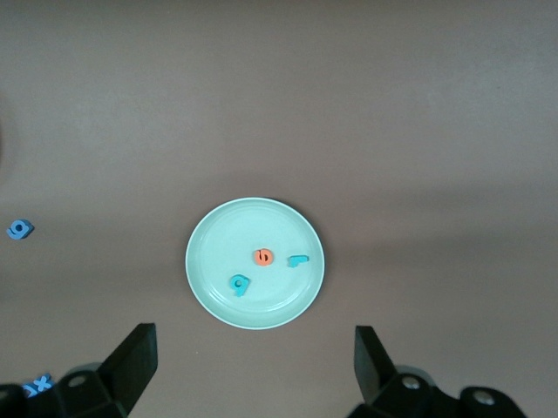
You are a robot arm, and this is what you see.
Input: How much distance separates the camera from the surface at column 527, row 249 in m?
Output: 0.486 meters.
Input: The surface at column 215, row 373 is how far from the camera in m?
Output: 0.547 meters.
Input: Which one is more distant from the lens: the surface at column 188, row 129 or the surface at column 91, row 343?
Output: The surface at column 91, row 343.
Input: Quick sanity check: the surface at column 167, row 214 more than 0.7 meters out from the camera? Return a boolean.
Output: False
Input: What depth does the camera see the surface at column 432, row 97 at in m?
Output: 0.450 meters.
